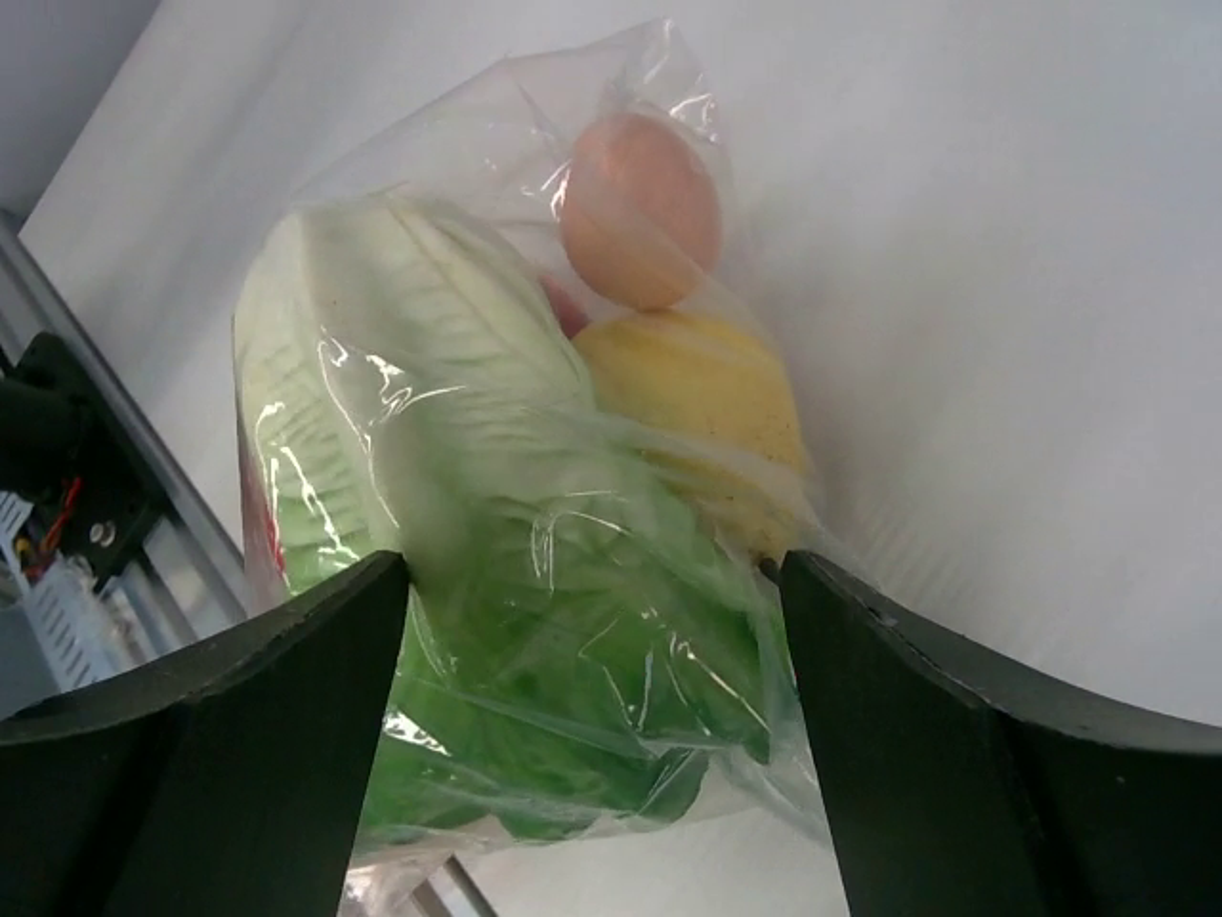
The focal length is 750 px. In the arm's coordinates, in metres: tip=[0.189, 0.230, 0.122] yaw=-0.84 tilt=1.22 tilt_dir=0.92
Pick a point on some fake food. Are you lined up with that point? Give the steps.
Fake food: at (497, 478)
Spot straight below the gripper: (591, 566)
Offset right in the picture ≈ -0.013 m
Offset up in the picture ≈ 0.016 m
Picture right, in the arm's axes = (cos(yaw), sin(yaw)) = (cos(-0.84), sin(-0.84)) = (0.667, -0.745)
Picture up, in the arm's axes = (-sin(yaw), cos(yaw)) = (0.745, 0.667)
Move = offset right × picture right + offset up × picture up = -0.013 × (0.667, -0.745) + 0.016 × (0.745, 0.667) = (0.003, 0.020) m
New position = tip + move = (0.189, 0.230) + (0.003, 0.020) = (0.192, 0.250) m
Length of the move = √(0.003² + 0.020²) = 0.02022 m
Lined up (within 0.02 m)? 0.02022 ≥ 0.02, so no
